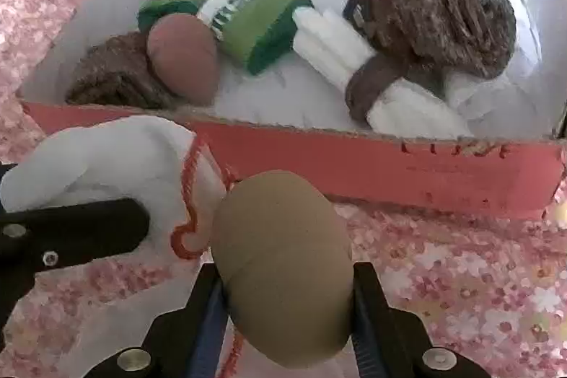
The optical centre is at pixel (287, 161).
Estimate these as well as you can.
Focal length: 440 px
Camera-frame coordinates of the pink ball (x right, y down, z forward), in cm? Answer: (-5.8, -6.1, 22.7)
